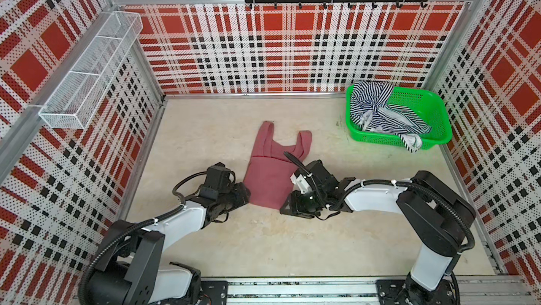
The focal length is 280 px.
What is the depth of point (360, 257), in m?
0.817
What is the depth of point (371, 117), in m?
1.111
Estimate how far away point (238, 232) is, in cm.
86.6
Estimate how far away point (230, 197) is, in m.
0.801
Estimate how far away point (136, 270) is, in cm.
42.6
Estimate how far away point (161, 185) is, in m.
0.976
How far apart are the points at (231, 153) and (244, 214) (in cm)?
24.3
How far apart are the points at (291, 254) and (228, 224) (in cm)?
21.3
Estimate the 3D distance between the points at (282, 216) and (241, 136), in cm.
36.0
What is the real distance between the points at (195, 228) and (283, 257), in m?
0.323
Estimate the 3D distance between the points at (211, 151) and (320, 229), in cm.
48.1
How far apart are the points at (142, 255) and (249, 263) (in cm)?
44.1
